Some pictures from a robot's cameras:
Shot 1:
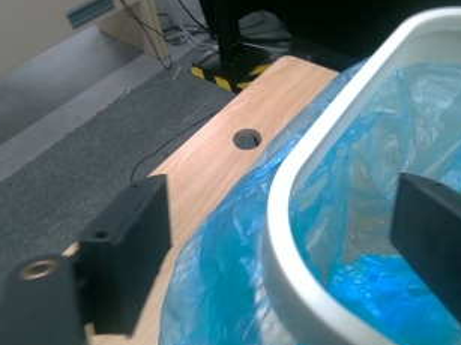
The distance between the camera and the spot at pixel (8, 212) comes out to 1.24 meters.
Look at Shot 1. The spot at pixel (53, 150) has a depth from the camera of 1.40 meters.
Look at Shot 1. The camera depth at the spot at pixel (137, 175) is 1.29 meters.
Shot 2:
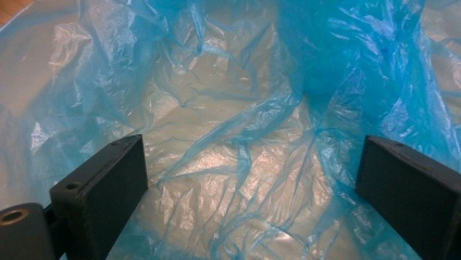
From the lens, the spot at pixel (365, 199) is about 0.08 meters away.
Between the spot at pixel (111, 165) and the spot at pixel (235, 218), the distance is 0.05 meters.
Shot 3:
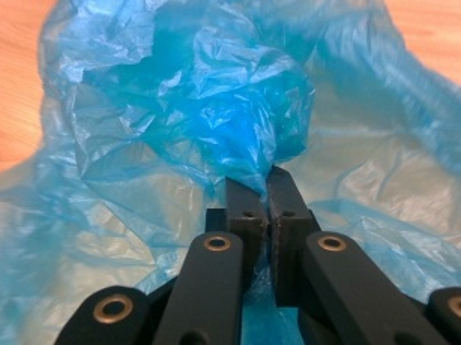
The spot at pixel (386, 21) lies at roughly 0.19 meters from the camera.
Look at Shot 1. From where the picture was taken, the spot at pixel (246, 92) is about 0.63 meters away.
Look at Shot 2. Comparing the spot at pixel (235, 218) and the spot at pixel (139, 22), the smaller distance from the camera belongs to the spot at pixel (235, 218).
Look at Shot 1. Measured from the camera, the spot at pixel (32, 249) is 1.14 meters away.
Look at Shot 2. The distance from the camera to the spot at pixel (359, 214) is 0.08 meters.
